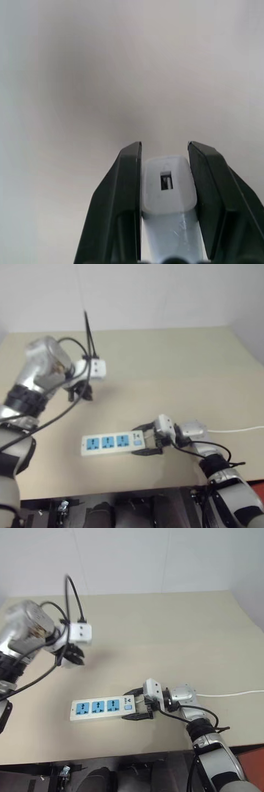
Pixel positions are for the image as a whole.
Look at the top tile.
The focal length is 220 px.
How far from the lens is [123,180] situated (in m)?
0.068

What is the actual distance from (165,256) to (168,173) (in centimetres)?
3.1

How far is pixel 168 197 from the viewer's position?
0.253ft

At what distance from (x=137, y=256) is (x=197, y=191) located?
0.031m

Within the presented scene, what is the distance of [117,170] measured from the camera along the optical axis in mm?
73

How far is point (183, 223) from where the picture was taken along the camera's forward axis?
7.4cm

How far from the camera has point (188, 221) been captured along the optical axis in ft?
0.242

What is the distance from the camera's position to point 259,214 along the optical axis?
5.9cm

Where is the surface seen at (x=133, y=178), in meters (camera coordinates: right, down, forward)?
(0.001, 0.015, 0.069)

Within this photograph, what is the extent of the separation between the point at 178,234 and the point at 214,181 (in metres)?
0.026

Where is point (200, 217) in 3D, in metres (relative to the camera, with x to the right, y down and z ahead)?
(0.024, 0.030, 0.074)

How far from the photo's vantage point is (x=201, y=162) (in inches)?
3.04

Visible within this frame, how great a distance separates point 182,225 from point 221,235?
15 millimetres

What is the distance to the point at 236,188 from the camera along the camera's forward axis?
0.205 feet
